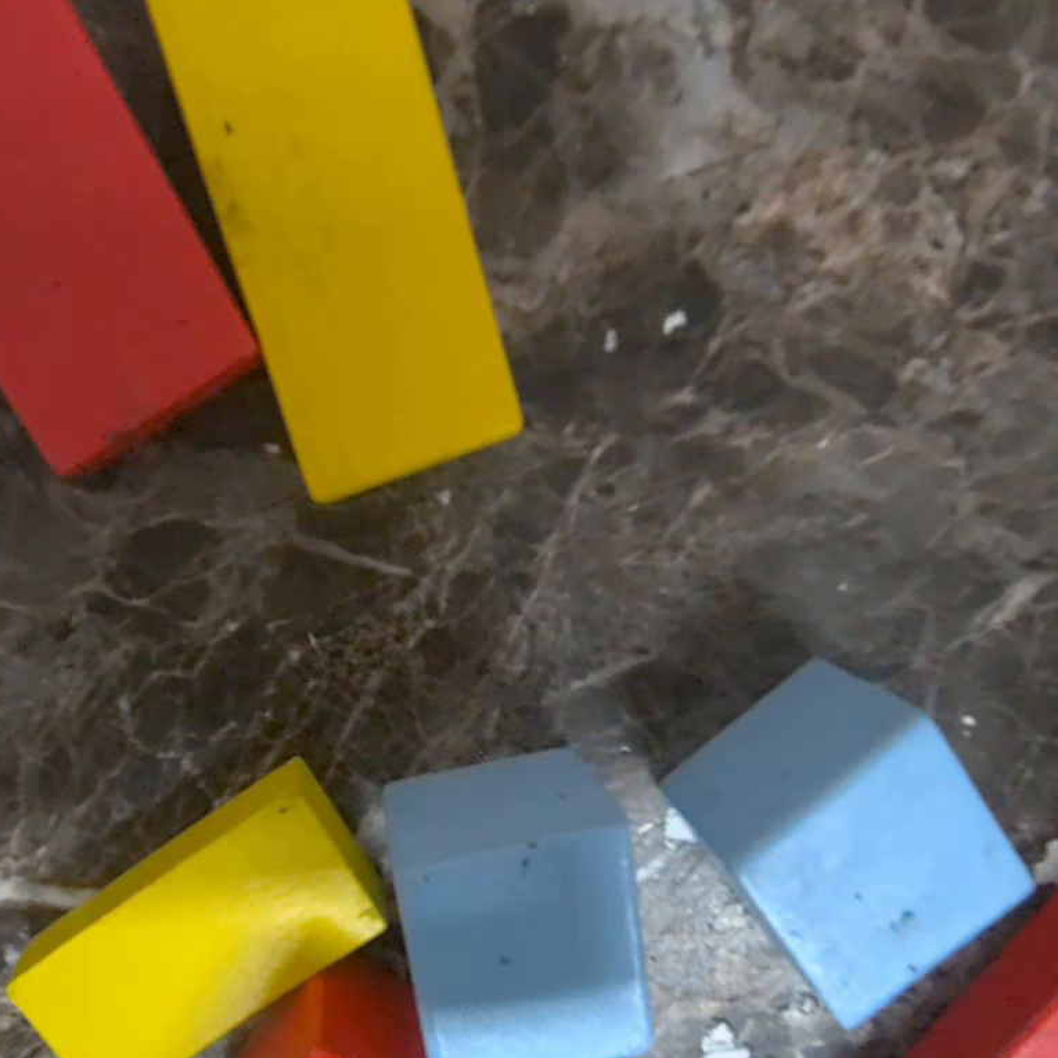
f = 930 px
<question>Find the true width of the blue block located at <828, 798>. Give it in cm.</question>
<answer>3.0 cm.</answer>
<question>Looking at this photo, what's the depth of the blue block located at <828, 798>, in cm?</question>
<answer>11.4 cm.</answer>
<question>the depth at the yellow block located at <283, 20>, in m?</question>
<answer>0.106 m.</answer>
